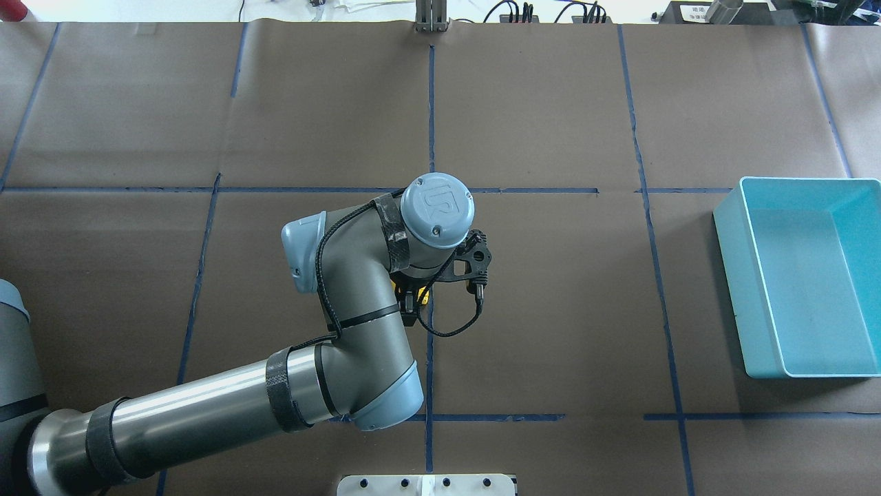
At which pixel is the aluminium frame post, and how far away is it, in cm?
(423, 12), 98.7 cm
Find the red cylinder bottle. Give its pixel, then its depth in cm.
(10, 10), 114.1 cm
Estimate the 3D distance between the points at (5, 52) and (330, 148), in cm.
72.0
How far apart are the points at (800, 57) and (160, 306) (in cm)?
135.6
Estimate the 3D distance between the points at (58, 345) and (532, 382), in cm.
77.9
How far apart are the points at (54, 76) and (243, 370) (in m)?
0.913
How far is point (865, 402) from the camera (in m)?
0.769
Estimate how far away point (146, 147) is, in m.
0.930
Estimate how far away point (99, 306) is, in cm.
81.7
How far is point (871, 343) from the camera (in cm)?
80.0
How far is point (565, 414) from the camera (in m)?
0.762
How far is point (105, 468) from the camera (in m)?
0.438
